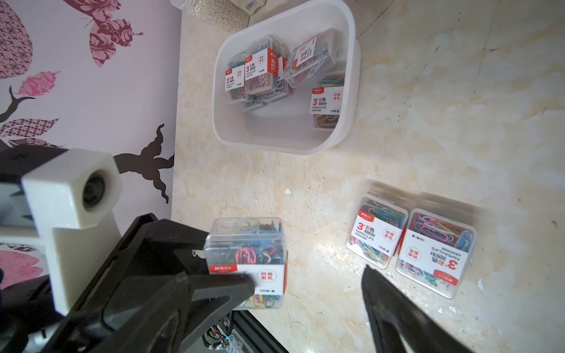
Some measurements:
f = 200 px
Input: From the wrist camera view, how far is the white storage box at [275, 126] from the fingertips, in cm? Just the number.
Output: 27.8
